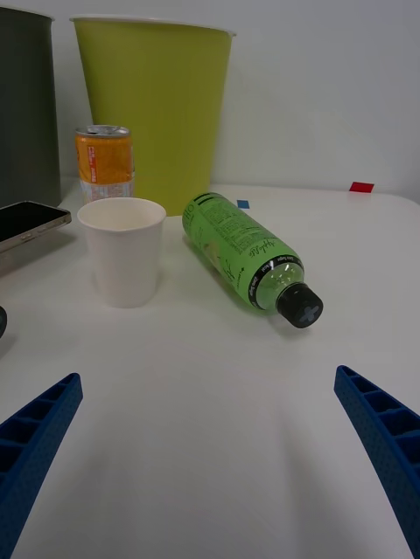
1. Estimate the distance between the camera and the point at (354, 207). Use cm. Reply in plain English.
It's about 58.7cm away.
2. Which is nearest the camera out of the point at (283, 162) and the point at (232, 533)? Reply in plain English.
The point at (232, 533) is nearer.
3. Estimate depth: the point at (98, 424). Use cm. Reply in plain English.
Roughly 21.3cm.
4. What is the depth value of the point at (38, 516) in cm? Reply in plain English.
Approximately 16.8cm.
